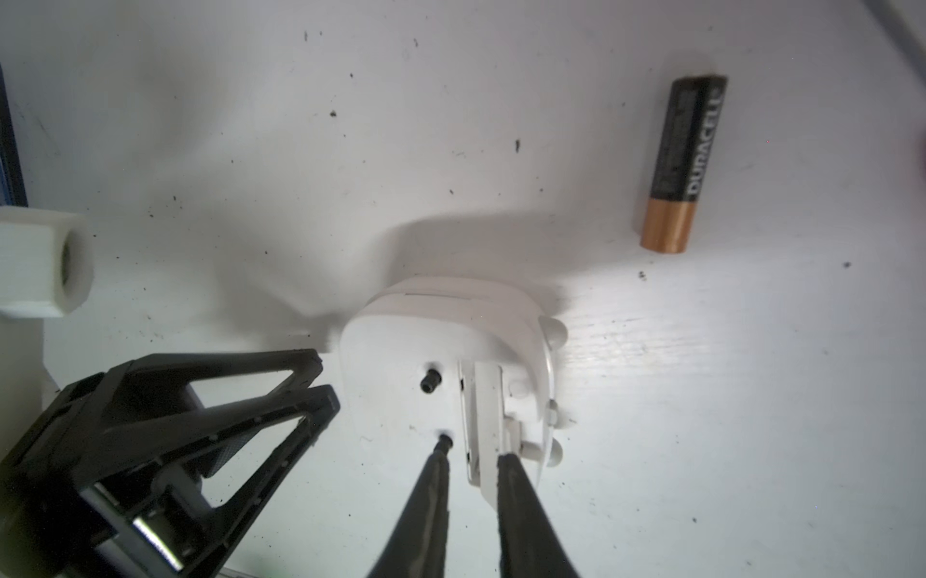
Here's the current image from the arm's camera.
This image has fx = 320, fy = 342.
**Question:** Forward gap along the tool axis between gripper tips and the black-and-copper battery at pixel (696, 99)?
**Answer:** 4.2 cm

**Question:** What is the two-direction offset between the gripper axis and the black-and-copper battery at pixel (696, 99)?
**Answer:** 6.4 cm to the right / 9.1 cm up

